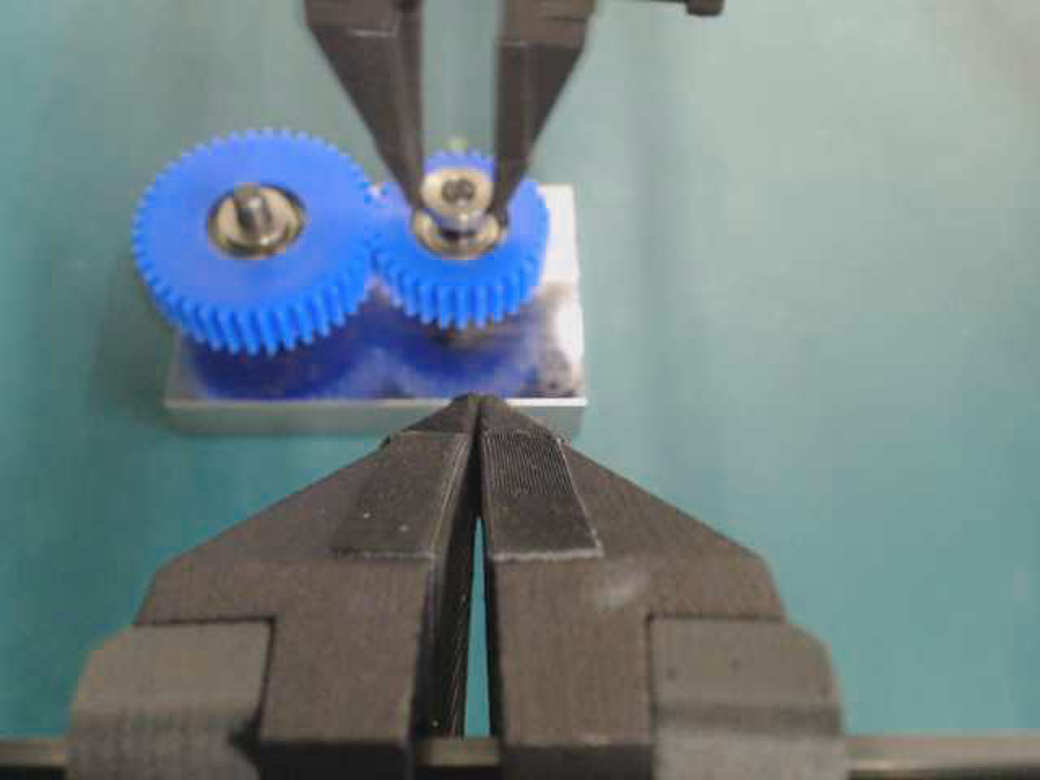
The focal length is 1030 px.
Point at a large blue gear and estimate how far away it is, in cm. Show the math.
Position in the image: (236, 304)
Edge pixels: (133, 238), (367, 244)
Size in the image = √((367 - 133)² + (244 - 238)²) = 234 px
Physical size ≈ 7.8 cm
Depth = focal length · physical size / size in the image = 1030 · 7.8 / 234 = 34.3 cm
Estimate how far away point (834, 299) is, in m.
0.416
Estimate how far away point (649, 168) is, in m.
0.450
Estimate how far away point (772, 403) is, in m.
0.391
